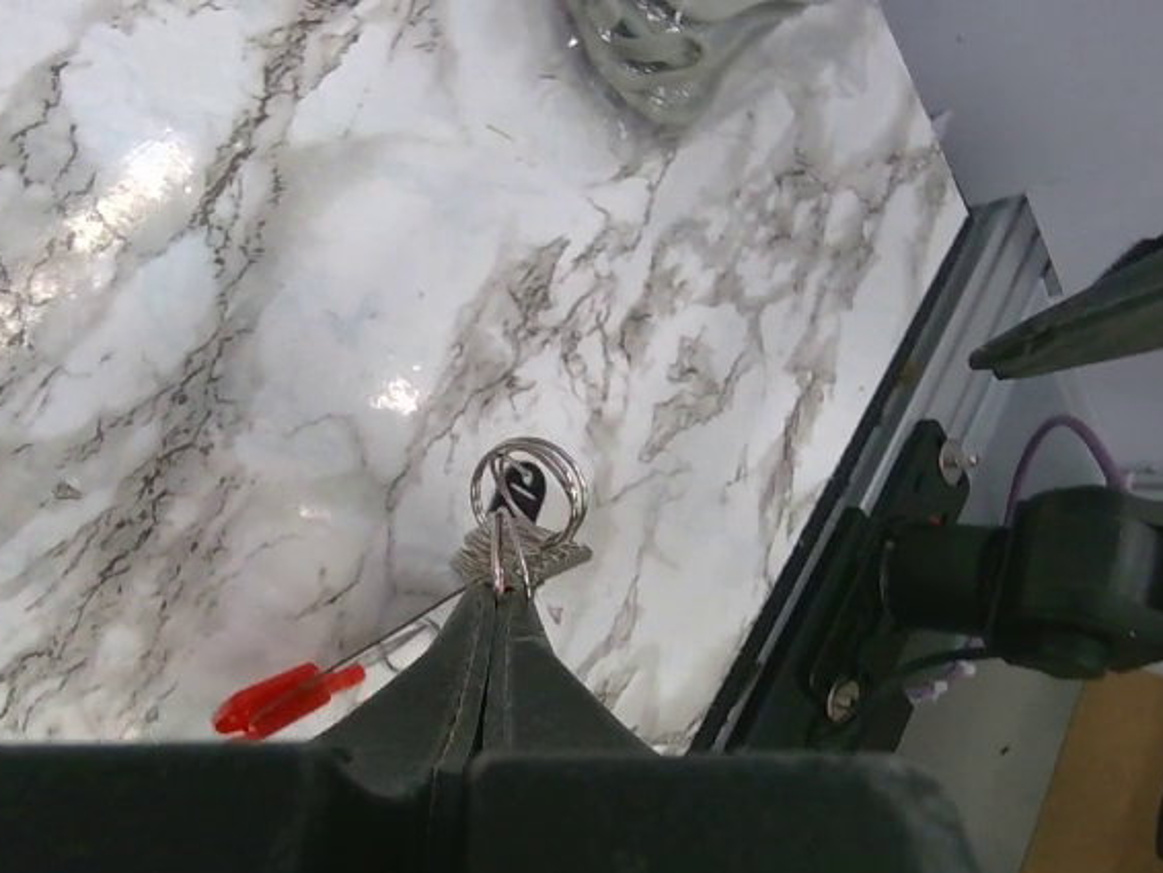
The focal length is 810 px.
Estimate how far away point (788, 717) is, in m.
0.429
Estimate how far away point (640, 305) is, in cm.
35.7
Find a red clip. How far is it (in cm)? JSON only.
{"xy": [261, 709], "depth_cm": 25.0}
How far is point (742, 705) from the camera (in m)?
0.411
